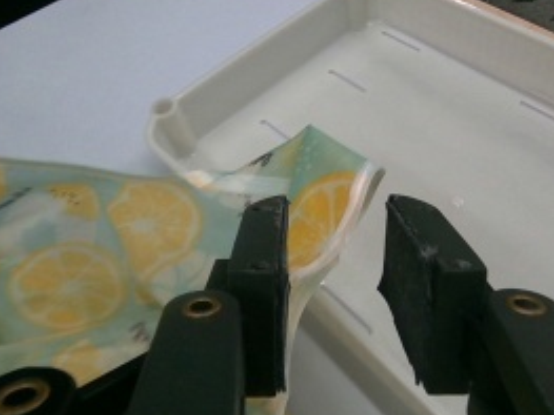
Question: Camera distance of the tray near [548, 180]? Use centimetres.
Answer: 24.2

Question: Report the point-to-point distance between the spot at [521, 317] and the tray near [548, 180]. Use centimetres.
Answer: 21.1

Question: Could you check which is nearer to the camera, the spot at [443, 201] or the spot at [521, 317]?
Answer: spot at [521, 317]

Question: Camera-to-spot at [472, 323] range? Use centimetres.
Answer: 7.5

Question: Distance to the spot at [156, 91] exceeds distance to the spot at [190, 359] by how much? Use centimetres.
Answer: 29.2

Question: Let me check the distance from the spot at [41, 247] to the spot at [190, 359]. Use centimetres.
Answer: 15.3

Question: Which is further into the scene, the spot at [41, 247] or the spot at [142, 392]?
Answer: spot at [41, 247]

